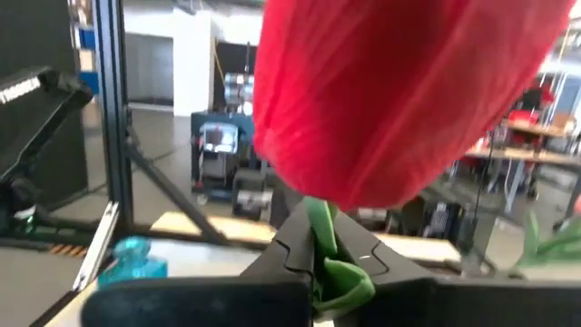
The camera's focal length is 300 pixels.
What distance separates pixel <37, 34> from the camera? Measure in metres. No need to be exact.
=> Roughly 2.14 m
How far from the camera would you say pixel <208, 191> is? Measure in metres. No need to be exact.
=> Roughly 2.93 m
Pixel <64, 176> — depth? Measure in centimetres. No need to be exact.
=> Roughly 251 cm
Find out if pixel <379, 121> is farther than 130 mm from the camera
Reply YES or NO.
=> NO
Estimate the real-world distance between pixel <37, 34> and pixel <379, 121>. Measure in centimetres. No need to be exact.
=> Roughly 297 cm
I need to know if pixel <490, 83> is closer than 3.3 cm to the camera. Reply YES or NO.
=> NO
